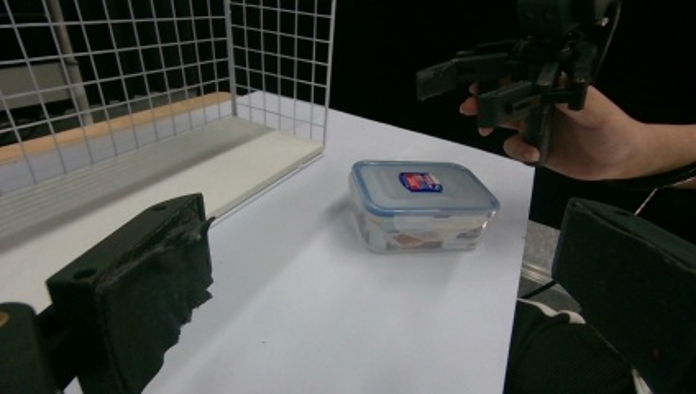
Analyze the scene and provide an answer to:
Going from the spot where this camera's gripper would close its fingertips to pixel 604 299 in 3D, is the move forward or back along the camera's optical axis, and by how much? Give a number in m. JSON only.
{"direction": "back", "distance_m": 0.036}

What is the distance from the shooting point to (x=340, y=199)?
38.7 centimetres

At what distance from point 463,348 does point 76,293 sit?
24.0cm

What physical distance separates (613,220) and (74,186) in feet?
1.306

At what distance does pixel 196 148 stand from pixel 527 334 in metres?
0.399

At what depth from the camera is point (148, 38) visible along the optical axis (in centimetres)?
72.2

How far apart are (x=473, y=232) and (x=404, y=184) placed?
0.074m

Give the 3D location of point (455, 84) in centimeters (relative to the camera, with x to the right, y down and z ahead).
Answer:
(9.7, -10.2, 32.2)

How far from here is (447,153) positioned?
52.9cm

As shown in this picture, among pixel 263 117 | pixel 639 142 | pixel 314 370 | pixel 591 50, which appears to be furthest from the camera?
pixel 263 117

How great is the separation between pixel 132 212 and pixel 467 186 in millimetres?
298

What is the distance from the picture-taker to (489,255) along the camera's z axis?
332 millimetres

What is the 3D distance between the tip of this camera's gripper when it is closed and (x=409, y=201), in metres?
0.193

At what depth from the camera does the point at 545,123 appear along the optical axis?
11.61 inches

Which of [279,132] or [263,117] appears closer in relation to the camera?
[279,132]

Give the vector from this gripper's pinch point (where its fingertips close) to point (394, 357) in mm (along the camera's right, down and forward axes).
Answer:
(21, 96, 116)

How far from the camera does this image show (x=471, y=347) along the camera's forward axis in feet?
0.797

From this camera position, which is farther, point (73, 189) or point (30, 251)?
point (73, 189)

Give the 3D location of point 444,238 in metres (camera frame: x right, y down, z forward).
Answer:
(0.085, 0.037, 0.317)

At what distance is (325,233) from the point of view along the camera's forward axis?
33.2 cm

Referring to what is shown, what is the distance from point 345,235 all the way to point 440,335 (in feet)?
0.409

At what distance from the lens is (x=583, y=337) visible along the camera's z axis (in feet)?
1.049

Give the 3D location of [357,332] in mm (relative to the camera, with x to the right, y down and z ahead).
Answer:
(6, 92, 243)

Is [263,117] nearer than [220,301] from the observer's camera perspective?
No

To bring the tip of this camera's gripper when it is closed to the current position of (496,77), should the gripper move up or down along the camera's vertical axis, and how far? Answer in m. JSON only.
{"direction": "up", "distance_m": 0.111}

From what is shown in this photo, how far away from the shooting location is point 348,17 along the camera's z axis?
848 millimetres

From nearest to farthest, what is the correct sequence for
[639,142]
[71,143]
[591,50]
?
[591,50] < [639,142] < [71,143]
